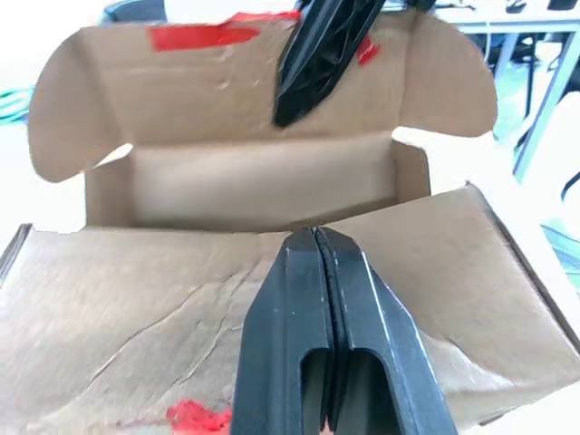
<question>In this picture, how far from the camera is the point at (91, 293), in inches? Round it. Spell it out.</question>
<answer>four inches</answer>
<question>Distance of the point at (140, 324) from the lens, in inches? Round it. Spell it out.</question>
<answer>four inches</answer>
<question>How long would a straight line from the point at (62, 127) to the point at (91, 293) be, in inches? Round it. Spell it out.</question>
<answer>three inches</answer>
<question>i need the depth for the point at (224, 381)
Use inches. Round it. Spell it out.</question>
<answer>three inches</answer>
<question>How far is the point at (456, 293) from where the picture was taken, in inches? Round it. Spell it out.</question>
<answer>four inches</answer>
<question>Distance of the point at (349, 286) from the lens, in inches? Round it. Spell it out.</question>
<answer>three inches</answer>
